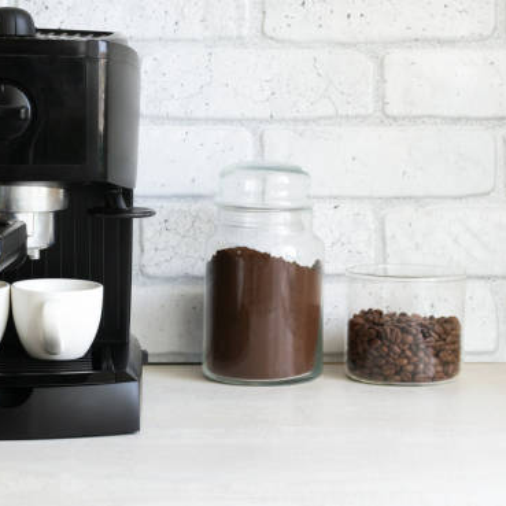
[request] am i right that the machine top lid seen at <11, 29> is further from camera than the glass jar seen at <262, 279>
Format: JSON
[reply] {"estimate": false}
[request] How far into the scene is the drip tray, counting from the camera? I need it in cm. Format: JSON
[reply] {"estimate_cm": 98.1}
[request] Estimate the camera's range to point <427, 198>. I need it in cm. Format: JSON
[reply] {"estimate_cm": 119.8}
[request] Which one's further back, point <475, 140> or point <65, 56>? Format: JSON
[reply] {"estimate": "point <475, 140>"}
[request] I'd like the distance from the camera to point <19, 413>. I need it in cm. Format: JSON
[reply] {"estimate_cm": 94.3}
